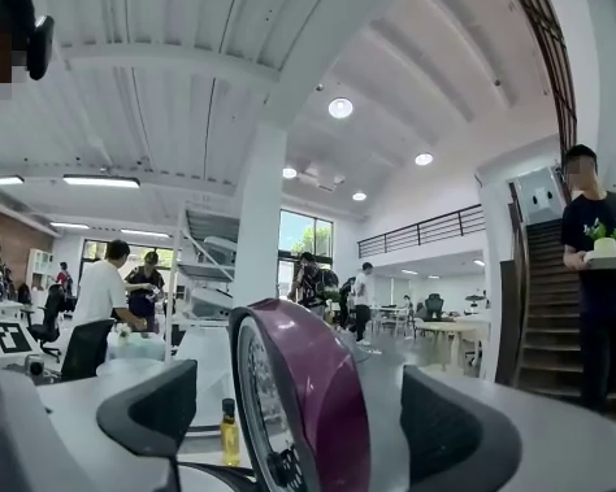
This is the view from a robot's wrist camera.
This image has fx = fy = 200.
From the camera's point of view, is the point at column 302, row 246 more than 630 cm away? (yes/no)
yes
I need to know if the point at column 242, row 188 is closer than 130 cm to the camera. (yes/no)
no
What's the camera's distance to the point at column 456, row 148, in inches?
215.3 in
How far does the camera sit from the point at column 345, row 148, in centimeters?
626.6 cm
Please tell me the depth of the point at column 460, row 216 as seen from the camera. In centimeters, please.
525.3 cm
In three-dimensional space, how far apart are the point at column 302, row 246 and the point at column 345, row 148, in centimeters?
395.4 cm
